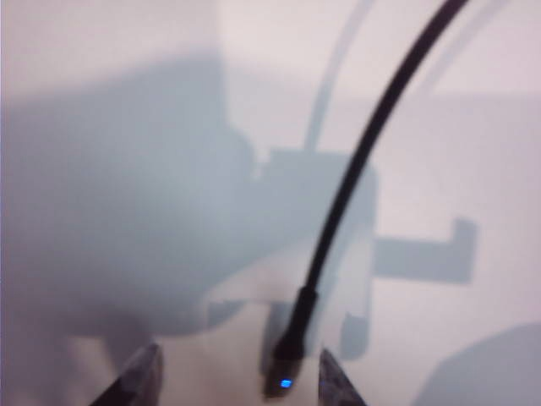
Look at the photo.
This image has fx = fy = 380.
The photo places pixel (x=169, y=115) at a depth of 110 millimetres.
Measured in 3D, the distance from pixel (x=385, y=330) to pixel (x=356, y=52) is 85 millimetres.
From the viewpoint of this photo, pixel (x=385, y=330) is 124 millimetres away.
From pixel (x=169, y=115) to pixel (x=517, y=16) it is 97 millimetres.
Looking at pixel (x=517, y=16) and pixel (x=464, y=327), the camera sits closer to pixel (x=517, y=16).
The distance between the camera and pixel (x=356, y=52) comes out to 104 millimetres.
From the lens, pixel (x=282, y=152) is about 111 millimetres away.
